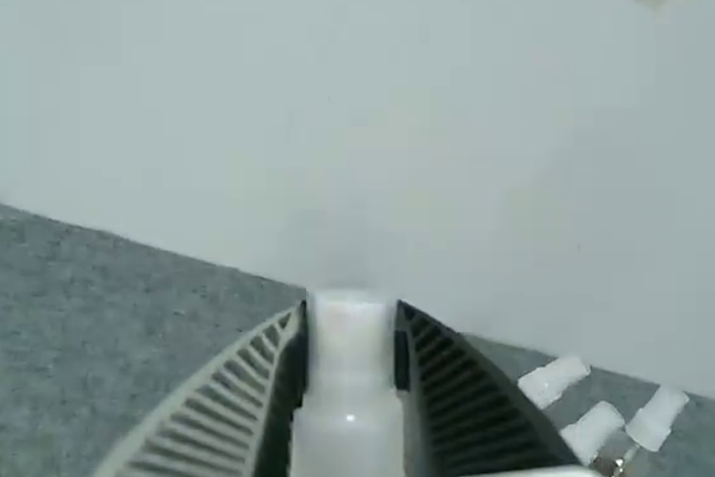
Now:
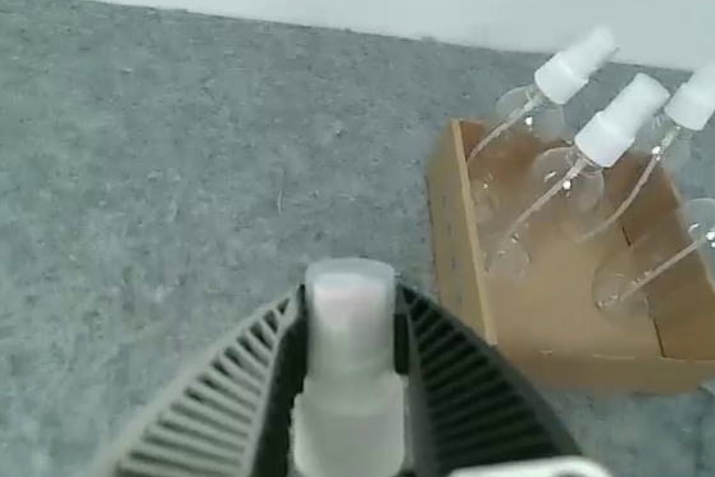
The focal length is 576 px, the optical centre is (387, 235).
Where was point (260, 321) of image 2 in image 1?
on the gripper
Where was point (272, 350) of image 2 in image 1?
on the gripper
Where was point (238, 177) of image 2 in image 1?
hidden
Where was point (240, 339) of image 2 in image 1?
on the gripper
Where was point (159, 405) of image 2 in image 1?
on the gripper
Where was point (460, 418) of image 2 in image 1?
on the gripper
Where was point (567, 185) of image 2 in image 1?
out of view
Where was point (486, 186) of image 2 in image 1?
hidden
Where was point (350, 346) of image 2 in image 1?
moved
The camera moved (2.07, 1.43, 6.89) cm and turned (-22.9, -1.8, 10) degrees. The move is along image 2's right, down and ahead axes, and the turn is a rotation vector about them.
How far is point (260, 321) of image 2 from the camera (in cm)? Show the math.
Match in image 1: it moves with the camera, so can't triangulate
Depth ≈ 11.5 cm
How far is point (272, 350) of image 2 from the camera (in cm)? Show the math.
Match in image 1: it moves with the camera, so can't triangulate
Depth ≈ 10.7 cm
